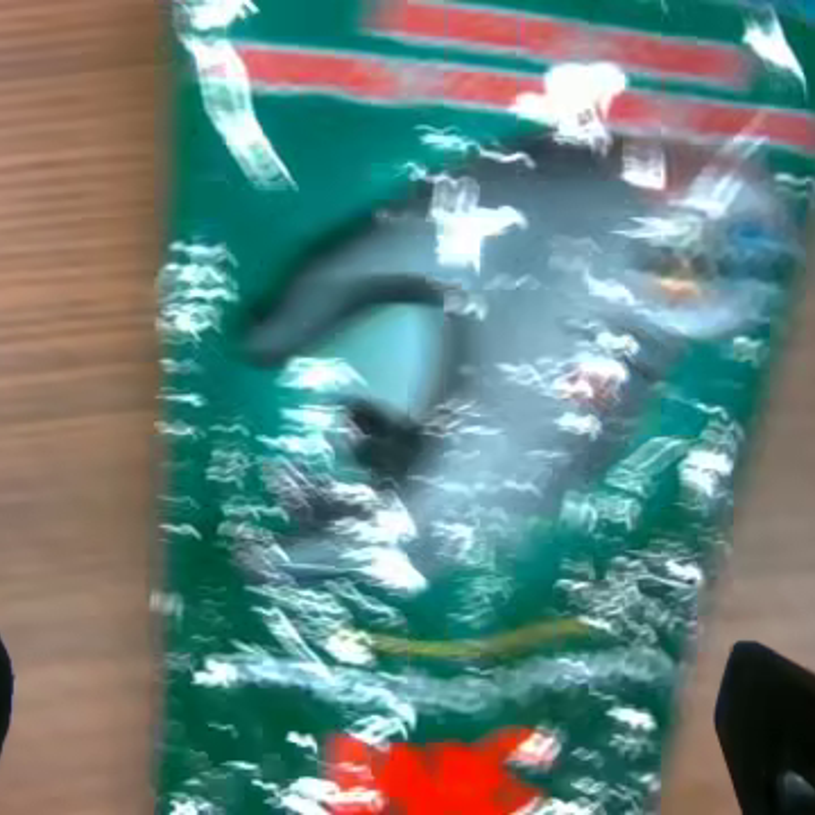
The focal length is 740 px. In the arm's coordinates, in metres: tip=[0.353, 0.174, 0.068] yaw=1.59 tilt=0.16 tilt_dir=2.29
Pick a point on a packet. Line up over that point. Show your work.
Packet: pixel (499, 189)
Where the gripper would land: (329, 482)
Error right in the picture ≈ 0.033 m
Error up in the picture ≈ 0.057 m
Picture right, in the arm's axes = (cos(yaw), sin(yaw)) = (cos(1.59), sin(1.59)) = (-0.019, 1.000)
Picture up, in the arm's axes = (-sin(yaw), cos(yaw)) = (-1.000, -0.019)
Move = error right × picture right + error up × picture up = 0.033 × (-0.019, 1.000) + 0.057 × (-1.000, -0.019) = (-0.058, 0.032) m
Goal = tip + move = (0.353, 0.174) + (-0.058, 0.032) = (0.295, 0.206) m
Distance to move = √((-0.058)² + 0.032²) = 0.066 m
Lined up before the move (within 0.02 m)? 0.066 ≥ 0.02, so no
